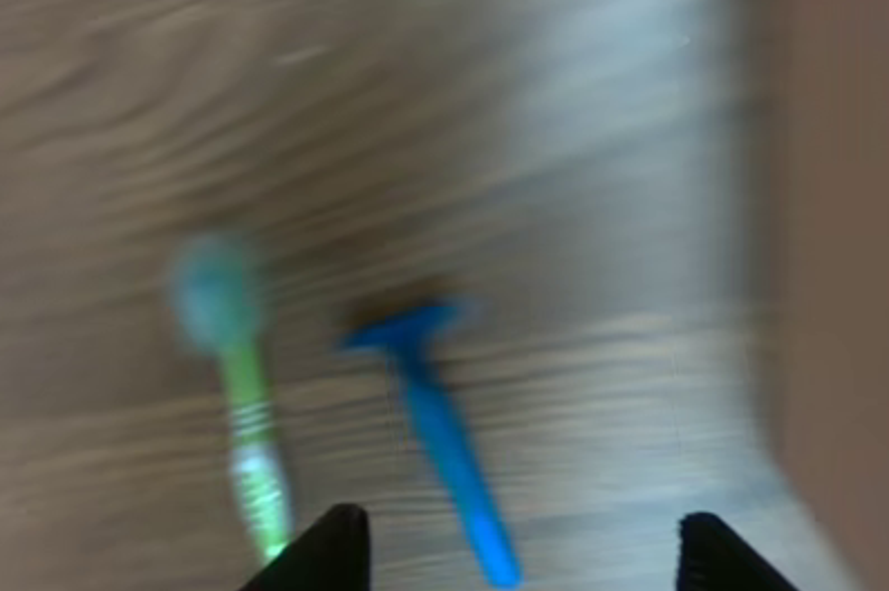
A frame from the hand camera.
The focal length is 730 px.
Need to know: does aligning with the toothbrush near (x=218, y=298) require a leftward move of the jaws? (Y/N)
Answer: Y
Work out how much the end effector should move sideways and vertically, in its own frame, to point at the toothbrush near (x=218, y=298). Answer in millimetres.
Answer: left: 101 millimetres / down: 34 millimetres
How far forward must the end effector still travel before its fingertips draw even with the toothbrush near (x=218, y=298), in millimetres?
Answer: ~135 millimetres
